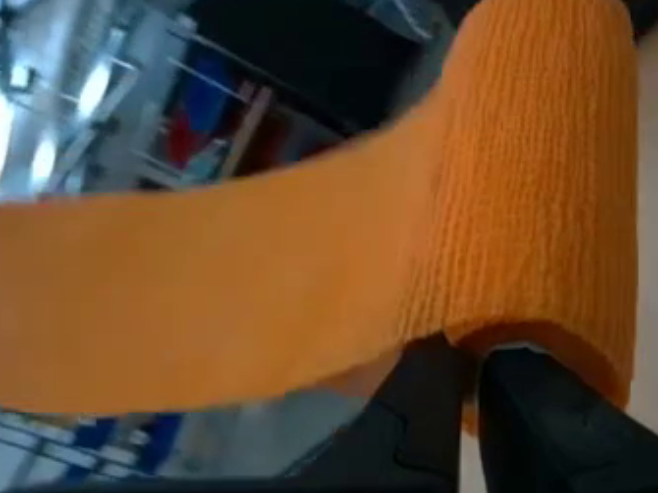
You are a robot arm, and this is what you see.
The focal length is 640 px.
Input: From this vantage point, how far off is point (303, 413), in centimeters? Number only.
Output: 338.9
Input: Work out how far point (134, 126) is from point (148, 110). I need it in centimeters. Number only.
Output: 16.3
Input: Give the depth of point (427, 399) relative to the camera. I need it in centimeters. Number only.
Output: 7.2
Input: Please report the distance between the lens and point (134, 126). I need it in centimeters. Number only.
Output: 515.6
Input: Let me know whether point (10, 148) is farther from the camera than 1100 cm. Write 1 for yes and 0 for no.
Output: 0
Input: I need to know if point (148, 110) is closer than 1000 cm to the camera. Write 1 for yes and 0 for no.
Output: 1
